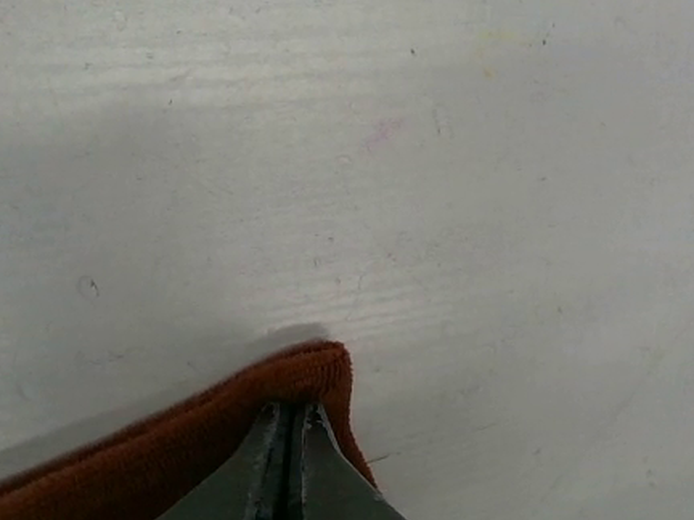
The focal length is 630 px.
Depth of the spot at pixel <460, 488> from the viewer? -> 6.8 inches.
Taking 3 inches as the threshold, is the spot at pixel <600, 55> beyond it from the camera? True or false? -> True.
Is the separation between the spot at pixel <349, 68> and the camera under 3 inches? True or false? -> False.
